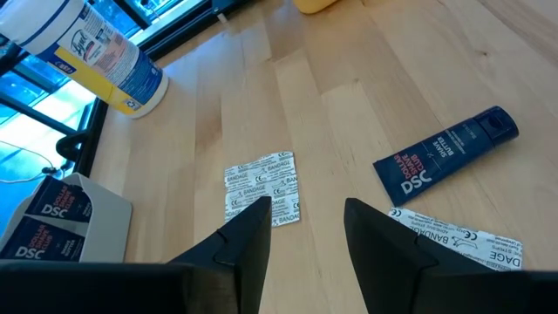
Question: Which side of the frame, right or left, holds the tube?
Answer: Right

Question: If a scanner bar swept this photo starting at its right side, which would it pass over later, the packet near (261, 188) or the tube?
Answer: The packet

